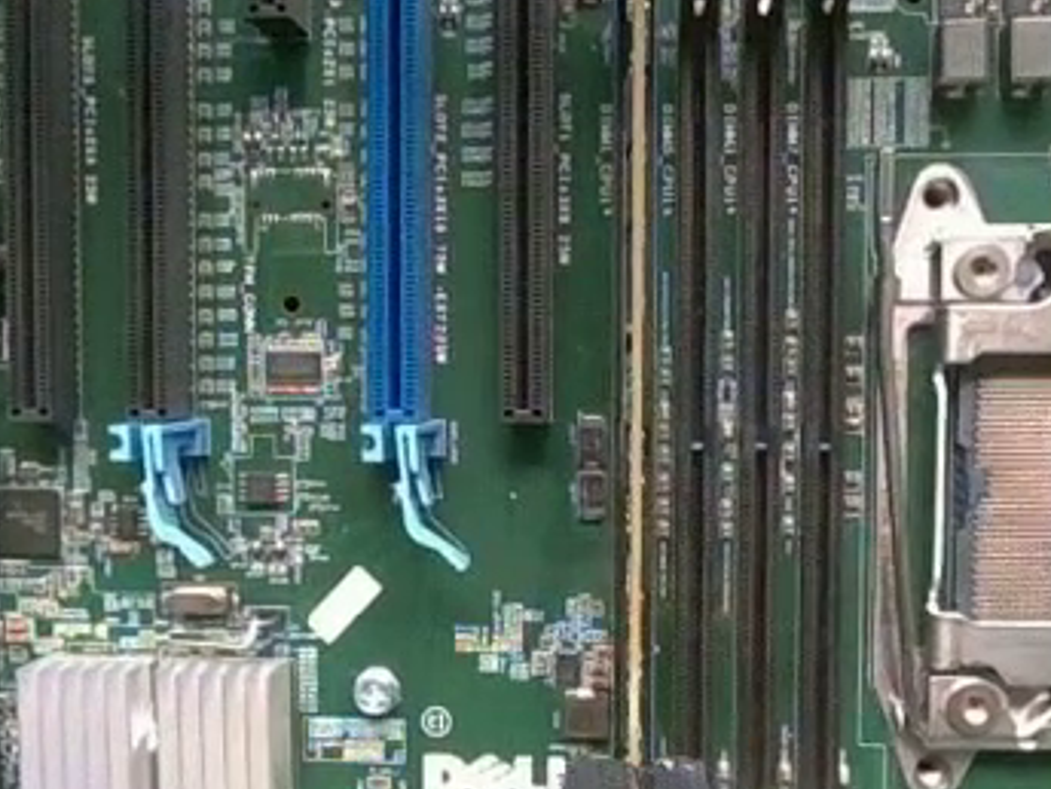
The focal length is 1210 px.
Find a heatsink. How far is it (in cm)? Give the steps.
Pixel: (157, 763)
Opposite edges: (19, 785), (291, 785)
Size in the image = 291 - 19 = 272 px
Physical size ≈ 4.6 cm
Distance from the camera = focal length × physical size / size in the image = 1210 × 4.6 / 272 = 20.5 cm
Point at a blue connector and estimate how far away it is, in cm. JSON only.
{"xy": [401, 432], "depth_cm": 18.9}
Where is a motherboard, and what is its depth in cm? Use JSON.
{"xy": [658, 203], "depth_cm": 19.9}
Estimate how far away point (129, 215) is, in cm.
20.0
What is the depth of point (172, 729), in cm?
19.9
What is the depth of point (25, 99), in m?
0.201
